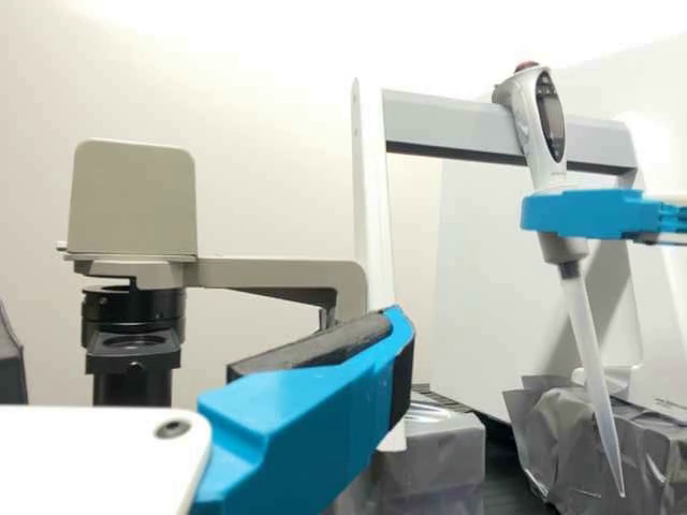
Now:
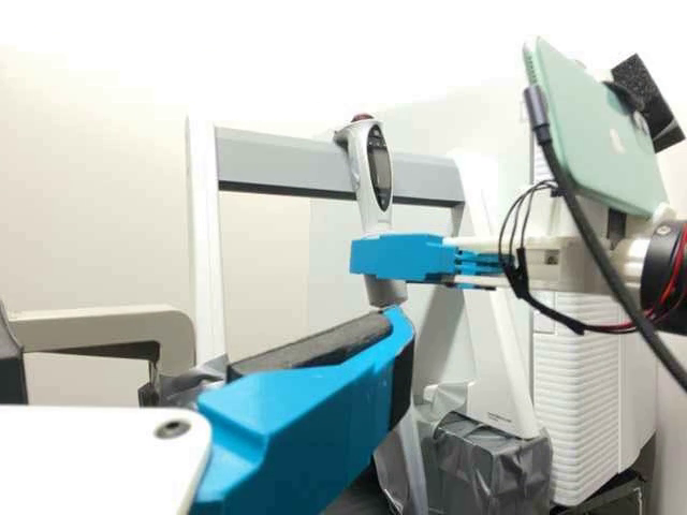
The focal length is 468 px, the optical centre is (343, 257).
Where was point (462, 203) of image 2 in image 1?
[633, 169]
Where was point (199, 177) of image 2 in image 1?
[368, 138]
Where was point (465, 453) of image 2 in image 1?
[632, 437]
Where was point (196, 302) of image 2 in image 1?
[368, 255]
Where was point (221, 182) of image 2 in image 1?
[389, 143]
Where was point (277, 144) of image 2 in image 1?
[440, 105]
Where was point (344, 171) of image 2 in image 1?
[505, 131]
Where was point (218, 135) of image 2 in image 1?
[384, 97]
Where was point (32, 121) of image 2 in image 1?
[183, 106]
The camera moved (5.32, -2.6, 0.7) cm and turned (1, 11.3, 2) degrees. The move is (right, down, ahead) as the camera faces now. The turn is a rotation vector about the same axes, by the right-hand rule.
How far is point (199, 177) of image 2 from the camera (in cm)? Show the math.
Same point in image 1: (368, 138)
Lens distortion: small
Corrected for the turn = (368, 138) rotated by (-1, -11.3, -2) degrees = (271, 146)
Shift in x = 271 - 199 = 72 px
Pixels from centre = 271 - 343 = -72 px
Depth = (focal length * move right - pixels from centre * move ahead) / shift = (468 * 5.32 - (-72) * 0.7) / 72 = (2489.76 - (-50.4)) / 72 = 2540.16 / 72 = 35.3 cm
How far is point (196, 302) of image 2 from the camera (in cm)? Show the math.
Same point in image 1: (368, 255)
Lens distortion: small
Corrected for the turn = (368, 255) rotated by (-1, -11.3, -2) degrees = (275, 264)
Shift in x = 275 - 196 = 79 px
Pixels from centre = 275 - 343 = -68 px
Depth = (focal length * move right - pixels from centre * move ahead) / shift = (468 * 5.32 - (-68) * 0.7) / 79 = (2489.76 - (-47.6)) / 79 = 2537.36 / 79 = 32.1 cm
